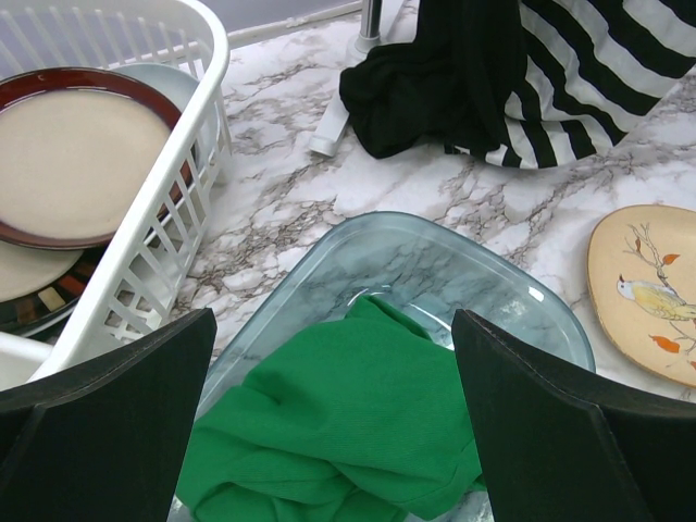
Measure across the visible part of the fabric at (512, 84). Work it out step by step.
Actual span ≈ 31.5 cm
Opposite edges: (340, 84), (674, 84)
Apparent span = 674 - 340 = 334 px
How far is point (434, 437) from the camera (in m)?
0.276
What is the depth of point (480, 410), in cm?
12.1
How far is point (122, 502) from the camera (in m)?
0.091
